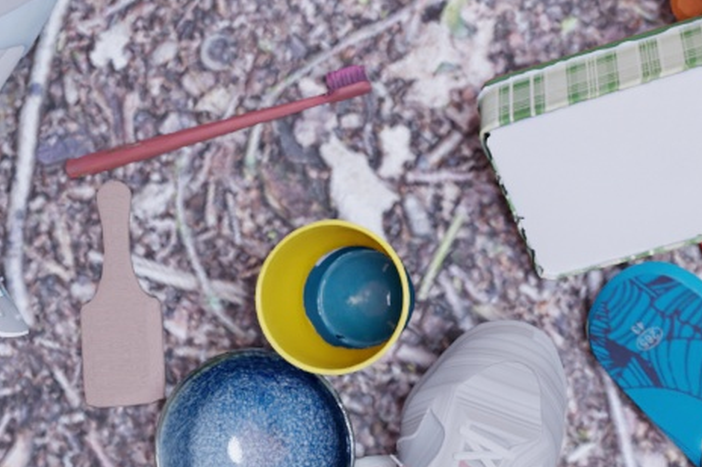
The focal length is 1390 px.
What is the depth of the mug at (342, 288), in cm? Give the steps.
Edge pixels: (254, 297), (412, 297)
Physical span across the line of sight ≈ 8.6 cm
Apparent span = 412 − 254 = 158 px
Depth = focal length × physical span / apparent span = 1390 × 8.6 / 158 = 75.7 cm
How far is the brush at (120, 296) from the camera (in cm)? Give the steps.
Edge pixels: (118, 181), (118, 407)
Physical span across the line of sight ≈ 13.6 cm
Apparent span = 407 − 181 = 226 px
Depth = focal length × physical span / apparent span = 1390 × 13.6 / 226 = 83.6 cm
